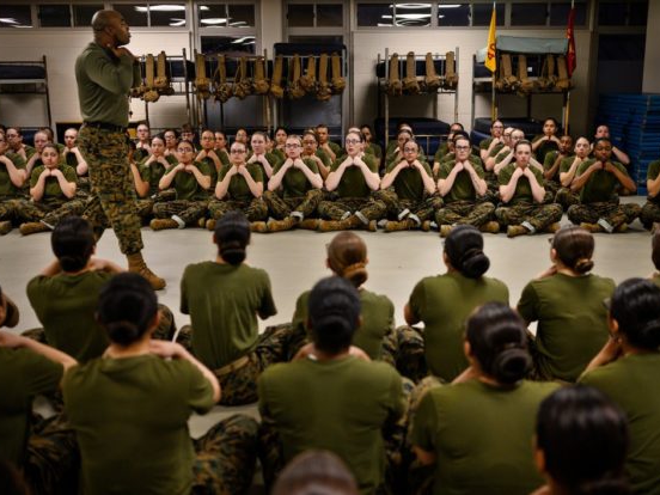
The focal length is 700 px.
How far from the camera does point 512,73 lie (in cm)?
1062

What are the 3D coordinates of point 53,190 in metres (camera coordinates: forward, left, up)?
(7.38, 2.92, 0.60)

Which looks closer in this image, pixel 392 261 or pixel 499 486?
pixel 499 486

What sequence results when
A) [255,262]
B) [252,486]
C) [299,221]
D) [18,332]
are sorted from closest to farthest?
[252,486] < [18,332] < [255,262] < [299,221]

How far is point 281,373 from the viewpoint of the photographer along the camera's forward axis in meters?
2.16

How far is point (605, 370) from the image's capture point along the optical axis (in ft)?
7.20

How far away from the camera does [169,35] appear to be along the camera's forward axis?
1195 cm

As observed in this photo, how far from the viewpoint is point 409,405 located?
266cm

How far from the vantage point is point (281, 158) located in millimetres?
7939

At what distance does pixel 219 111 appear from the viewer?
41.0 ft

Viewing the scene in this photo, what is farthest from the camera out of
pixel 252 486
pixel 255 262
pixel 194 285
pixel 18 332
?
pixel 255 262

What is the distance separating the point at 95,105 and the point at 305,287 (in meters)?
1.96

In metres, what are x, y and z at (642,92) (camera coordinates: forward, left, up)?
(11.86, -5.28, 2.62)

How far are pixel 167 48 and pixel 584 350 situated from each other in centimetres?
1057

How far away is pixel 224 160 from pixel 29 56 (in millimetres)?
5796

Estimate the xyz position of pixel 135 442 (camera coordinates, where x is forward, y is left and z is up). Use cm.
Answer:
(204, 57, -57)

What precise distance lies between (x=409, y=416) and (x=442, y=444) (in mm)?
574

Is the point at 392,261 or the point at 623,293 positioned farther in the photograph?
the point at 392,261

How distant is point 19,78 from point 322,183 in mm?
5969

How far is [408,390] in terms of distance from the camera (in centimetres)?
277

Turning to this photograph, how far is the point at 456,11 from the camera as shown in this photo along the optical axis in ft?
40.2

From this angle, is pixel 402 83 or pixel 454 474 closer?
pixel 454 474

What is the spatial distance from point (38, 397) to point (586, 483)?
2.79 m
